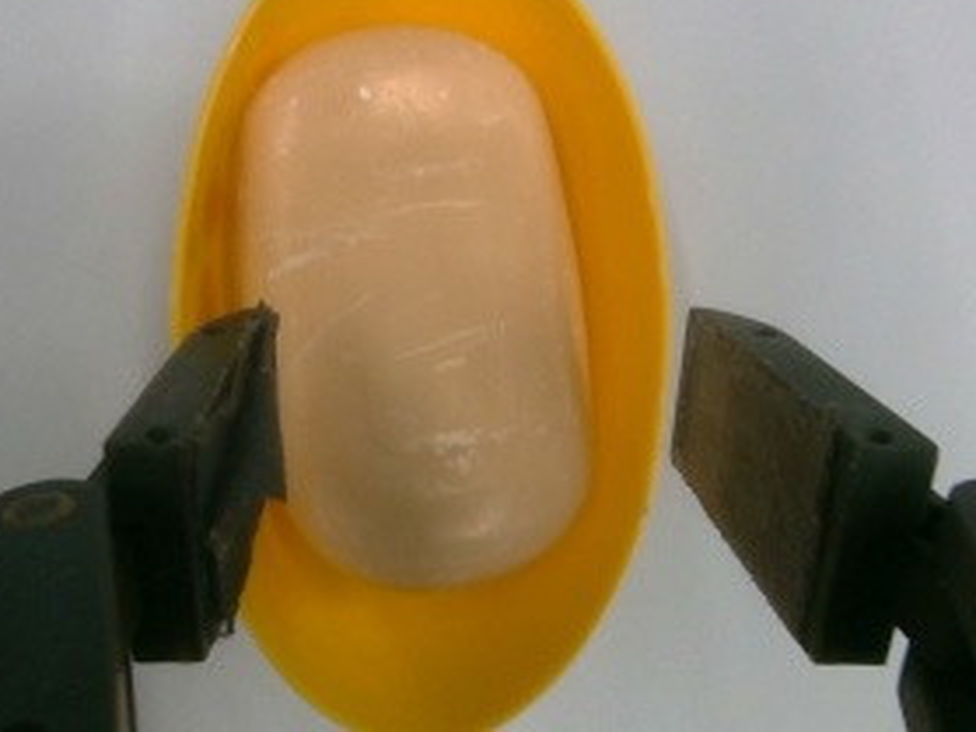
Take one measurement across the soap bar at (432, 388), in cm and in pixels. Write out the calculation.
Actual span ≈ 9.3 cm
Edges: (361, 34), (471, 583)
Apparent span = √((471 - 361)² + (583 - 34)²) = 560 px
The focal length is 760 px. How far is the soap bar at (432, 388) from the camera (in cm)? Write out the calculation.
Depth = focal length × actual span / apparent span = 760 × 9.3 / 560 = 12.6 cm
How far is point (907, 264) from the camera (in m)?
0.192
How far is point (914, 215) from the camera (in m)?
0.193
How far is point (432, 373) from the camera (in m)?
0.131
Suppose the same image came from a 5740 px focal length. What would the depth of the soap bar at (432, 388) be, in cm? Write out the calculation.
Depth = focal length × actual span / apparent span = 5740 × 9.3 / 560 = 95.3 cm
